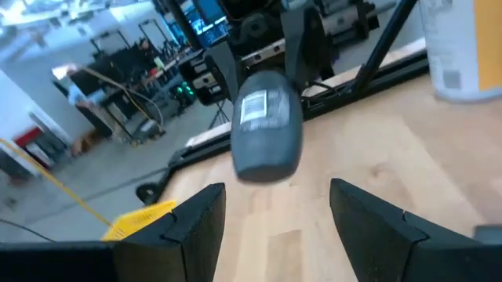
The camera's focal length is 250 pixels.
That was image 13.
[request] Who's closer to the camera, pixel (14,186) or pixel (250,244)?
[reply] pixel (250,244)
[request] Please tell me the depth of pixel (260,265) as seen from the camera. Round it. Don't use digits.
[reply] thirty-two centimetres
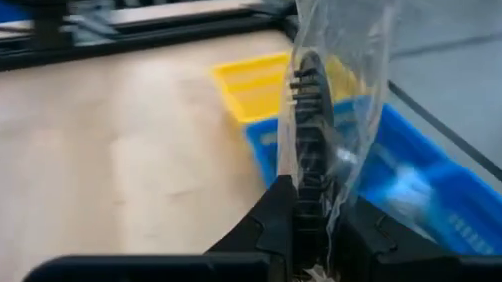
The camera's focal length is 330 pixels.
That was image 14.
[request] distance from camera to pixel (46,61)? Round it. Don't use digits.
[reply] forty-nine centimetres
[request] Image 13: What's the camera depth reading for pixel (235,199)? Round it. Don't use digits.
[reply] forty-six centimetres
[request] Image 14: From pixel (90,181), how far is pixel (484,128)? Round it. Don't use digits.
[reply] one hundred ninety-eight centimetres
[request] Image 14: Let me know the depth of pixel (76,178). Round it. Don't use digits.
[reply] thirty-four centimetres
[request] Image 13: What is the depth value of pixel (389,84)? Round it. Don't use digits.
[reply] fifty centimetres
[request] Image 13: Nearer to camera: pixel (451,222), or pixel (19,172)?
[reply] pixel (451,222)
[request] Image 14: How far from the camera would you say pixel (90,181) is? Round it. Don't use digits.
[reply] thirty-three centimetres
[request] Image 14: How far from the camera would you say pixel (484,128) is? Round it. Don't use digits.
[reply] one hundred sixty-eight centimetres
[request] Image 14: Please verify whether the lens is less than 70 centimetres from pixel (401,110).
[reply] no
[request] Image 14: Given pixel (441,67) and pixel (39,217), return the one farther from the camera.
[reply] pixel (441,67)
